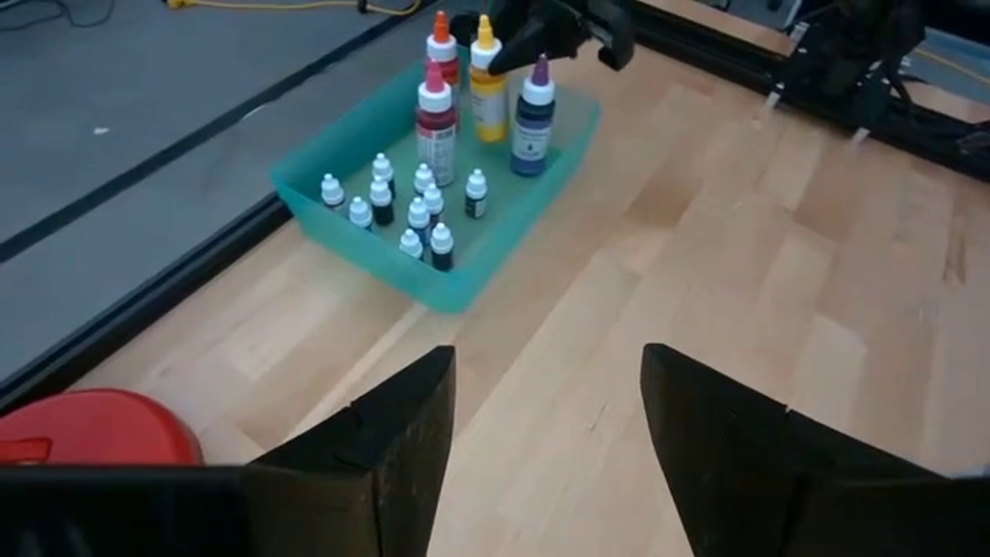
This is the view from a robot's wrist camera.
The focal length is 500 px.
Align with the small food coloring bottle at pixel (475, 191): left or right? Left.
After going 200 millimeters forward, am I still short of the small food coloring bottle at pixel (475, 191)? Yes.
